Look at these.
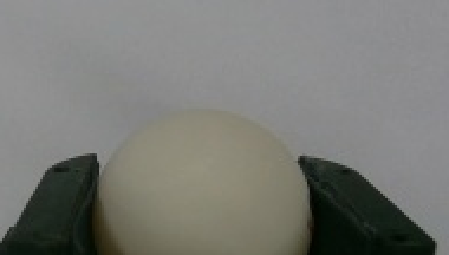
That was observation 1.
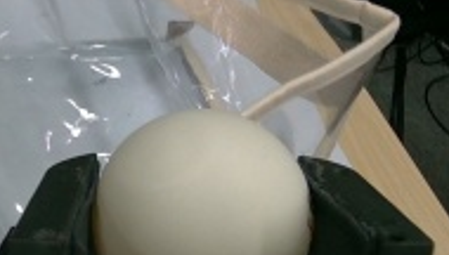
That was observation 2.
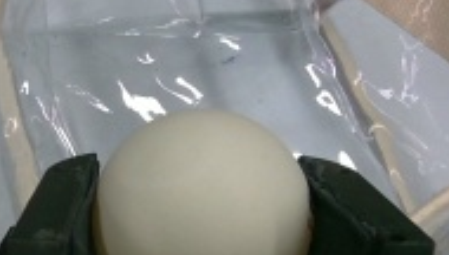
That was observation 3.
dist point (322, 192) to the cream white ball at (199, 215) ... 2.2 cm
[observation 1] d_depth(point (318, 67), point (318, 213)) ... 6.2 cm
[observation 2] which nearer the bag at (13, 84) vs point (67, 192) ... Point (67, 192)
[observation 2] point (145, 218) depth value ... 8.1 cm
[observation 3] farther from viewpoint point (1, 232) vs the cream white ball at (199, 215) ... Point (1, 232)
